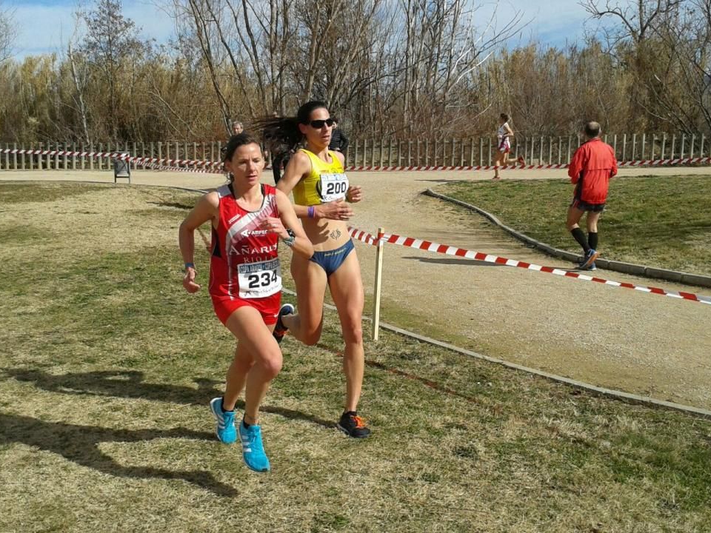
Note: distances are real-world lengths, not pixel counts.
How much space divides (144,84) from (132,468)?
35673 millimetres

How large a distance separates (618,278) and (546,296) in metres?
1.98

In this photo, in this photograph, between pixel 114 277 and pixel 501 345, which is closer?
pixel 501 345

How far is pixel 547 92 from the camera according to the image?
40.4 meters

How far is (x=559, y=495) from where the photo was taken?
4.19 metres

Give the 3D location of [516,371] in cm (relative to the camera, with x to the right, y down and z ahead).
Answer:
(133, 87, 638)

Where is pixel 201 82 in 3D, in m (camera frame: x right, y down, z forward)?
(-7.25, -8.69, 36.34)

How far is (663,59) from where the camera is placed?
35795 mm

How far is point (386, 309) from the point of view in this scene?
8.66 metres

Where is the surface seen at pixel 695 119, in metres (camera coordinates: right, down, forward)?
(15.82, -6.83, 35.80)

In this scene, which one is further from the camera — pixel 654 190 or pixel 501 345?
pixel 654 190

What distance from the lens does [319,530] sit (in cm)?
379

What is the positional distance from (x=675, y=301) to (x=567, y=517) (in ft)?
20.0

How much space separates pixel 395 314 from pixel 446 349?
1522mm

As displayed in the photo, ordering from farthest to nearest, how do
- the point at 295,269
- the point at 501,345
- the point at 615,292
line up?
the point at 615,292
the point at 501,345
the point at 295,269

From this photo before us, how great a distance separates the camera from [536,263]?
11628 mm

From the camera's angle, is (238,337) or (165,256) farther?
(165,256)

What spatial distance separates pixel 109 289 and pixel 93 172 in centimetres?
2134

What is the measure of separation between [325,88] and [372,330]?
2565cm

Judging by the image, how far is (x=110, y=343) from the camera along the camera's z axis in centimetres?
700

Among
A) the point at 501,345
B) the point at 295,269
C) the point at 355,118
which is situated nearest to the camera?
the point at 295,269

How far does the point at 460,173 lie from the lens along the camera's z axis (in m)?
25.6

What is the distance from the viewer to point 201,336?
7.29 metres
